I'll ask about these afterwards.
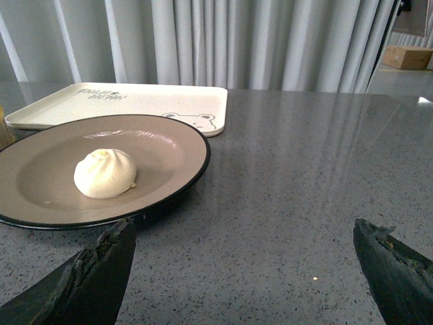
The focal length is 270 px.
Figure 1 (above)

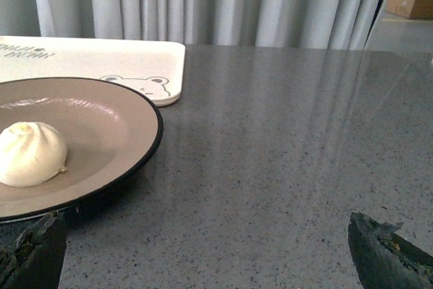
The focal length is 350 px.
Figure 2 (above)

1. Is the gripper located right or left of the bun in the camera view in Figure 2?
right
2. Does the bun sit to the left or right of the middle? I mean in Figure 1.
left
